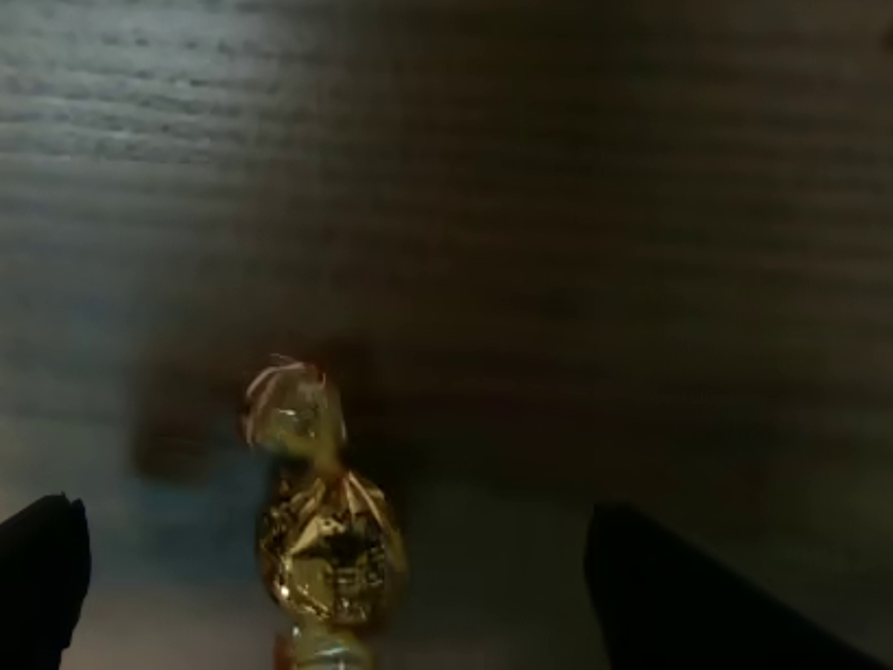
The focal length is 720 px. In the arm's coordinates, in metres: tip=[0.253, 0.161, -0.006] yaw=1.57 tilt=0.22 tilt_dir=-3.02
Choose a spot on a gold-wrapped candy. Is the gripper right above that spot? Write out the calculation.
Gold-wrapped candy: pixel (322, 524)
Spot straight below the gripper: (348, 489)
Offset right in the picture ≈ -0.003 m
Offset up in the picture ≈ -0.005 m
Picture right, in the arm's axes = (cos(yaw), sin(yaw)) = (cos(1.57), sin(1.57)) = (0.001, 1.000)
Picture up, in the arm's axes = (-sin(yaw), cos(yaw)) = (-1.000, 0.001)
Move = offset right × picture right + offset up × picture up = -0.003 × (0.001, 1.000) + (-0.005) × (-1.000, 0.001) = (0.005, -0.003) m
Target = tip + move = (0.253, 0.161) + (0.005, -0.003) = (0.258, 0.158) m
Length of the move = √(0.005² + (-0.003)²) = 0.006 m
Lined up (within 0.02 m)? 0.006 < 0.02, so yes
